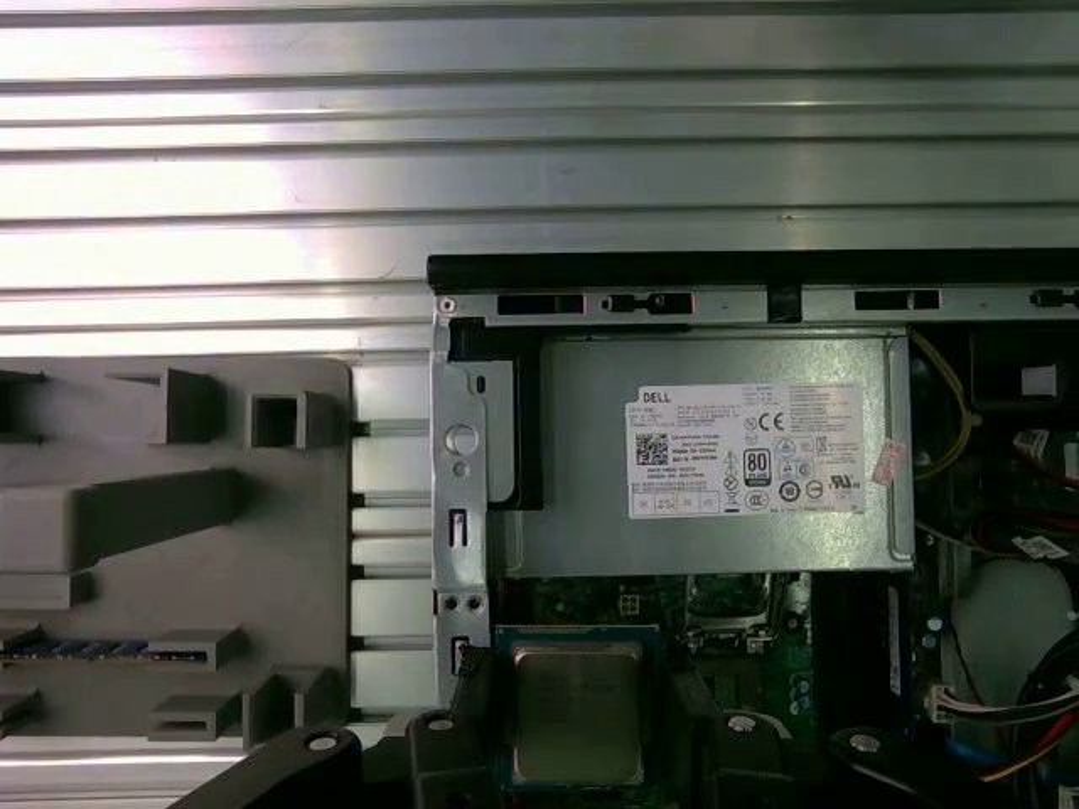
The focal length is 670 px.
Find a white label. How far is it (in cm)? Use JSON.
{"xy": [729, 450], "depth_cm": 21.6}
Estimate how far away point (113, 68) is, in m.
0.382
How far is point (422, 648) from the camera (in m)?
0.371
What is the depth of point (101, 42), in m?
0.383
